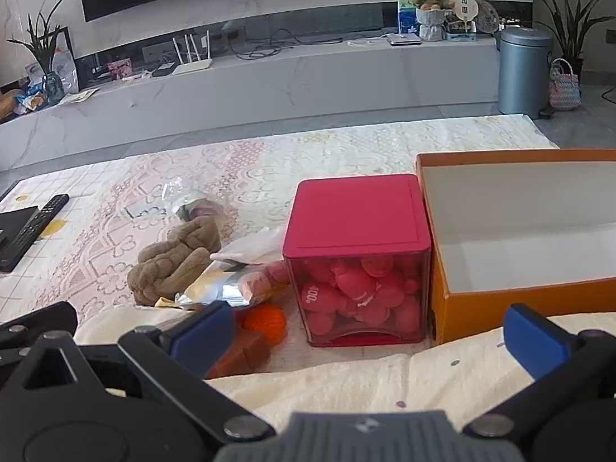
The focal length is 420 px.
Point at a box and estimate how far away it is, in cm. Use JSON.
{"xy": [356, 242], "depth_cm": 31.3}
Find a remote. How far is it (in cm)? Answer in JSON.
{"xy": [43, 216], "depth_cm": 57.7}
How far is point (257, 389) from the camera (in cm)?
24.7
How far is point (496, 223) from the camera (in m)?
0.478
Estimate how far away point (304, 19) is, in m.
1.907
